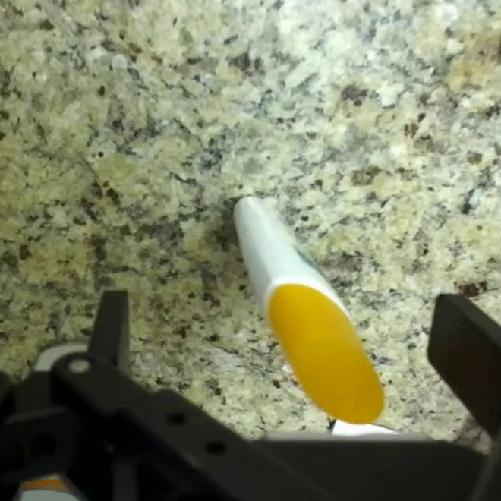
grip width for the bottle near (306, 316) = 2.3 centimeters
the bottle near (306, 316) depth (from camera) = 16.2 centimeters
